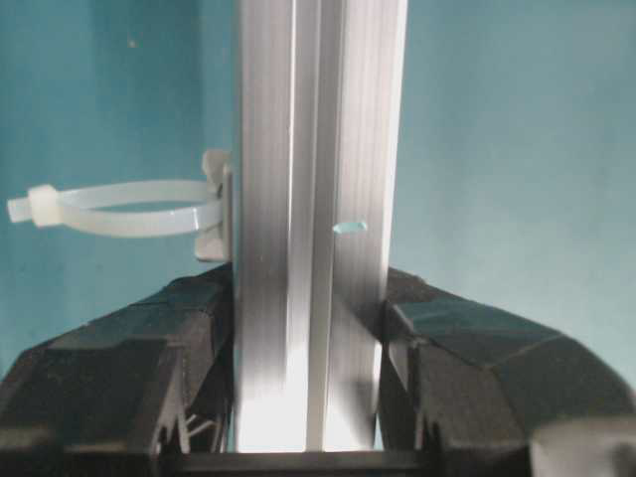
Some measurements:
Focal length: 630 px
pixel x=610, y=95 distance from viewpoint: 32.4 centimetres
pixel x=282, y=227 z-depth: 11.7 centimetres
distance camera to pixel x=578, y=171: 33.6 centimetres
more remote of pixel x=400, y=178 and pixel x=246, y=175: pixel x=400, y=178
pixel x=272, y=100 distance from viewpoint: 11.3 centimetres
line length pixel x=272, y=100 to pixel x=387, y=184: 2.6 centimetres
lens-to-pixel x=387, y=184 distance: 11.8 centimetres
